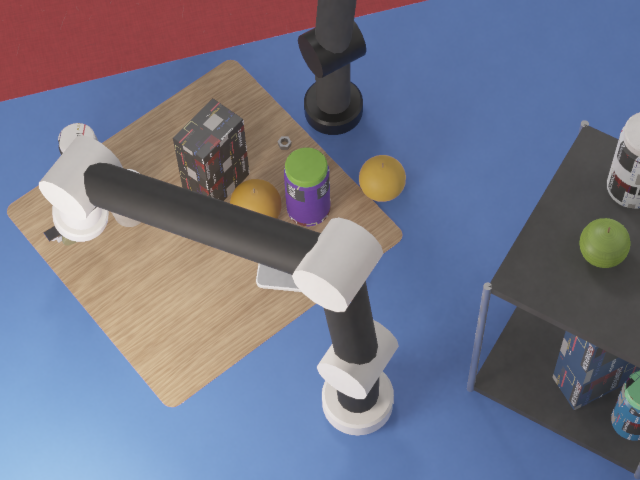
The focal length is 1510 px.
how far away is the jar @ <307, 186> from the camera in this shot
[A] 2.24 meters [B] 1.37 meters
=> [A] 2.24 meters
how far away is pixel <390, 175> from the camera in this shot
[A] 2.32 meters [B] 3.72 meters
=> [A] 2.32 meters
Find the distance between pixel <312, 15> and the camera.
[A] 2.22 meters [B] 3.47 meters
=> [B] 3.47 meters
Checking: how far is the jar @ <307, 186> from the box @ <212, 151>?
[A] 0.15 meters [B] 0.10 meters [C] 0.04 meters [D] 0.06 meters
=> [A] 0.15 meters
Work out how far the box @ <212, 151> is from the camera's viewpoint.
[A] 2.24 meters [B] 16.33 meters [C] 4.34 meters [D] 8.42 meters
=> [A] 2.24 meters
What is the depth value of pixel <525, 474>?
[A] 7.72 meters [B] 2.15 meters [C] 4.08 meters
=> [B] 2.15 meters
